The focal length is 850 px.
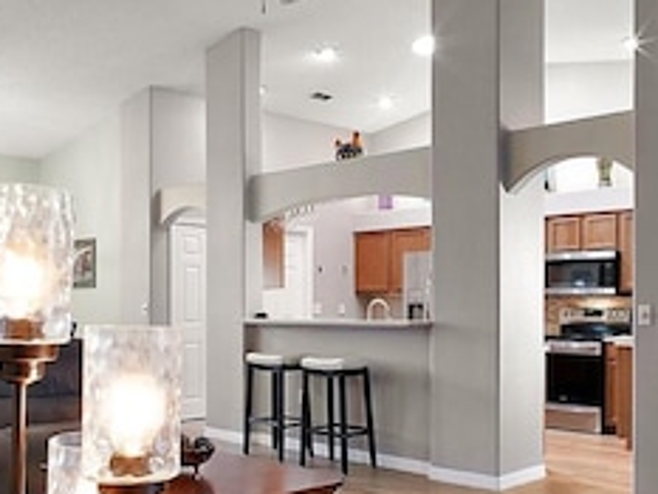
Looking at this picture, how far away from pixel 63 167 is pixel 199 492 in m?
7.39

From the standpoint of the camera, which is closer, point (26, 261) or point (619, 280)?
point (26, 261)

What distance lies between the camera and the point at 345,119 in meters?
9.90

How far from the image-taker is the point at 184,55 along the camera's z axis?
7.74m

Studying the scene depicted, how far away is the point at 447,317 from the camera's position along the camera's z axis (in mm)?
5710

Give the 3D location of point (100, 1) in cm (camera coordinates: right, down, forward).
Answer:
(-171, -183, 659)

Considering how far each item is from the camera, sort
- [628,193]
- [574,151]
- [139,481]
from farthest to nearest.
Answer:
[628,193], [574,151], [139,481]

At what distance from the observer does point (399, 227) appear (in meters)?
10.1

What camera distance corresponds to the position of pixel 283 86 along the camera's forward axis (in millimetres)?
8631

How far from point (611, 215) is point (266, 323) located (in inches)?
143

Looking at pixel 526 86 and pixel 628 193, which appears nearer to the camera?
pixel 526 86

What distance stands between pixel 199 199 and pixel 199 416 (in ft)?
7.52

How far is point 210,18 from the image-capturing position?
7.03m

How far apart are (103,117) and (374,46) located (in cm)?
325

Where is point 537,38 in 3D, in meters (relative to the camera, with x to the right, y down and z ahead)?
(1.44, -1.42, 5.85)

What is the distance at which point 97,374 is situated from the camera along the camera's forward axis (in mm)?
1148

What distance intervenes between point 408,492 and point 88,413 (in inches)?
176

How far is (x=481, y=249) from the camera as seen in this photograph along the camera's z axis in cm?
556

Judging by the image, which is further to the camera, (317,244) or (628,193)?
(317,244)

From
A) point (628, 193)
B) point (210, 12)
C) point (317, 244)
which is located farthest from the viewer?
point (317, 244)

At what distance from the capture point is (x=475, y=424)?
5515 mm

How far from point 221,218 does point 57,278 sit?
6296mm

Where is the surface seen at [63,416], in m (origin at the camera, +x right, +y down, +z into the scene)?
(-1.60, 1.04, 5.15)
